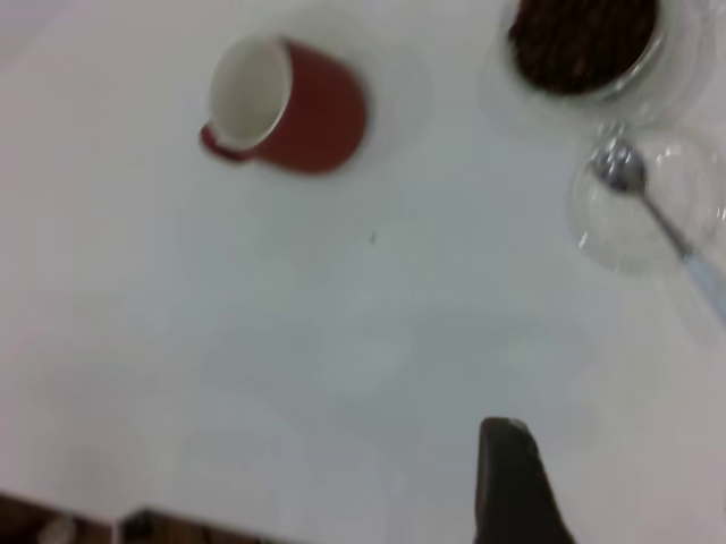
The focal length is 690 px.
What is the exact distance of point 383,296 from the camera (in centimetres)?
50.2

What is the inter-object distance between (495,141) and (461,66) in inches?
2.39

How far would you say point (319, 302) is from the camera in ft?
1.76

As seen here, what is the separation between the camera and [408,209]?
1.620 feet

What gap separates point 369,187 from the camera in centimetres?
51.4

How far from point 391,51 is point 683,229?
24.0 cm

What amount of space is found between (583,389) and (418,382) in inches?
4.48

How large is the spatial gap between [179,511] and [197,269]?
0.21m

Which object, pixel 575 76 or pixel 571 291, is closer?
pixel 575 76

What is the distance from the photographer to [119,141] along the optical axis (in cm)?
68.5

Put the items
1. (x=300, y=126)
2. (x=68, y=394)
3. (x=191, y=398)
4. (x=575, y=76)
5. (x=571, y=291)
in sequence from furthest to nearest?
(x=68, y=394), (x=191, y=398), (x=300, y=126), (x=571, y=291), (x=575, y=76)

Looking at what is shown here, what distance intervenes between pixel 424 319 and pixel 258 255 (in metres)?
0.17

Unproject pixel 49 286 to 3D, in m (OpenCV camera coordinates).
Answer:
(-0.327, 0.007, 0.739)

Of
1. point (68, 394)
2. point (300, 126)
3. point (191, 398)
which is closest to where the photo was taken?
point (300, 126)

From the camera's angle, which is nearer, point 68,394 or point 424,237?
point 424,237

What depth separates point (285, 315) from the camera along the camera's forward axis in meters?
0.55

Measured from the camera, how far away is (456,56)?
47.8 centimetres

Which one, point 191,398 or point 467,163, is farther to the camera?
point 191,398

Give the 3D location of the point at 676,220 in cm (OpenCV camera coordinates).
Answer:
(18.1, -3.3, 39.5)

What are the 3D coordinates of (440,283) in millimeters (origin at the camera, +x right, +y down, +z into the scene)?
(58, 3, 477)

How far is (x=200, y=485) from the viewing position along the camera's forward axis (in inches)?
23.55

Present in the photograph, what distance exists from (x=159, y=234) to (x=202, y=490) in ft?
0.77

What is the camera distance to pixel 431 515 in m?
0.47
